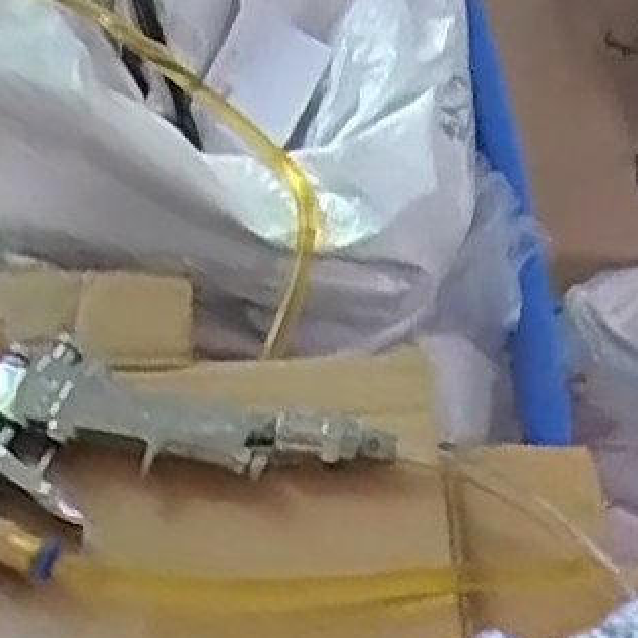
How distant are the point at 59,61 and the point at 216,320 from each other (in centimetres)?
17.8

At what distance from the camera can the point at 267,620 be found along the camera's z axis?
518 millimetres

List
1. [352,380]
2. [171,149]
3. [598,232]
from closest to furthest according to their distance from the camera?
[352,380], [171,149], [598,232]

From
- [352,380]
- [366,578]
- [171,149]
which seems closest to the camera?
[366,578]

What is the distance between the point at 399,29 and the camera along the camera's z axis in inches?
29.59

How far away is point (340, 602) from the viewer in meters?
0.525

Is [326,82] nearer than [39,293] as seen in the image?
No

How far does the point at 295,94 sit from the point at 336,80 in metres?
0.061

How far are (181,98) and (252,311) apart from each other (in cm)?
13.5

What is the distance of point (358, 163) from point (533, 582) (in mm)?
273

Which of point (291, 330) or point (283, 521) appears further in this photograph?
point (291, 330)

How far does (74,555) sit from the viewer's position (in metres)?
0.531

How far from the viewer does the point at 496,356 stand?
915 mm

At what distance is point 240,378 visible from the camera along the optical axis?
0.603 meters

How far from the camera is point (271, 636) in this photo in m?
0.518

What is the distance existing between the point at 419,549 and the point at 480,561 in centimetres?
2.6

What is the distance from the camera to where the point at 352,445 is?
22.22 inches

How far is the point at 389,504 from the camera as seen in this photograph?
1.838 feet

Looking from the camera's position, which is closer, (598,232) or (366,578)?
(366,578)

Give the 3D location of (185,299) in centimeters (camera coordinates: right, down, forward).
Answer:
(-6.7, -1.0, 64.8)

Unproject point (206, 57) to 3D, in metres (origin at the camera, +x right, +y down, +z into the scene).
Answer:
(-0.069, -0.159, 0.787)

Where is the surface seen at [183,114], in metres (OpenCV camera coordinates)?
(-0.081, -0.122, 0.774)

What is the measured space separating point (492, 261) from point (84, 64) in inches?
13.67
